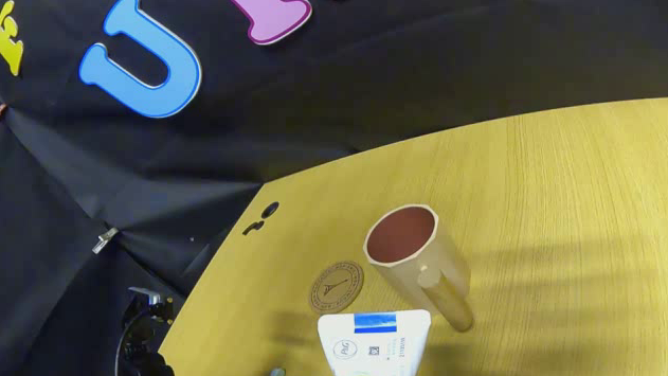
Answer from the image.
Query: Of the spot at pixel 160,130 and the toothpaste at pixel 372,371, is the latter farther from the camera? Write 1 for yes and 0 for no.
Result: 0
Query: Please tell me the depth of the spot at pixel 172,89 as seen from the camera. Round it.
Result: about 64 centimetres
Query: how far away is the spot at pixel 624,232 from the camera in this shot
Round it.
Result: about 25 centimetres
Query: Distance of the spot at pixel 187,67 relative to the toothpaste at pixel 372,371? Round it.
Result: about 66 centimetres
